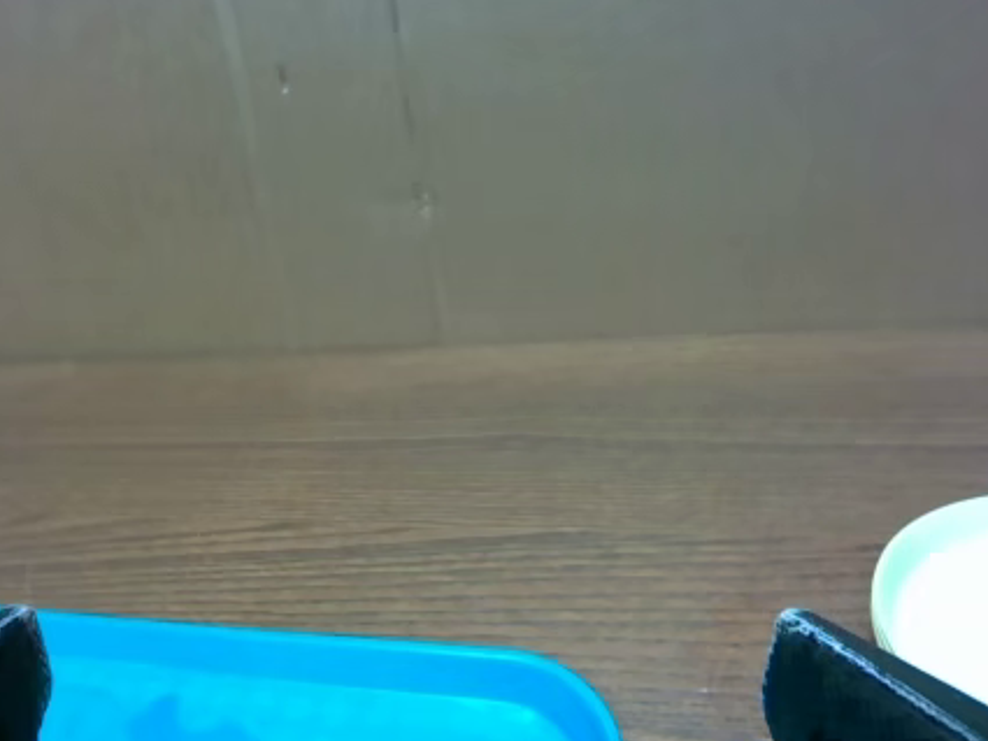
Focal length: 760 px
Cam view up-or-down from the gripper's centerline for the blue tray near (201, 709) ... down
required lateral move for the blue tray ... left
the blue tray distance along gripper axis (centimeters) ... 17
